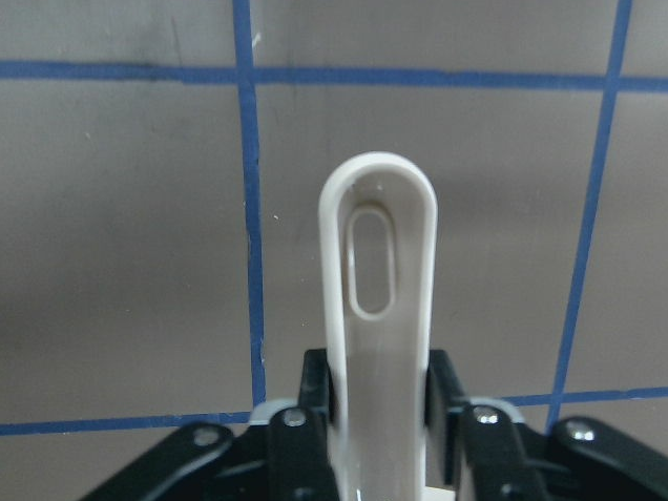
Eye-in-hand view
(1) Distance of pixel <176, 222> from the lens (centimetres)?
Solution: Around 32.1 cm.
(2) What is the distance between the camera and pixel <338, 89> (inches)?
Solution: Around 12.1 in.
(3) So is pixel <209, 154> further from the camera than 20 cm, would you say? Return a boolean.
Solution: True
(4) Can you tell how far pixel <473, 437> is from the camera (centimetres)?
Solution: Around 9.9 cm.
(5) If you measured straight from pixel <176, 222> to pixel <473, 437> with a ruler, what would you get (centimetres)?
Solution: Around 26.4 cm.
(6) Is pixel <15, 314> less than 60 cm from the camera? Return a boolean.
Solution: True
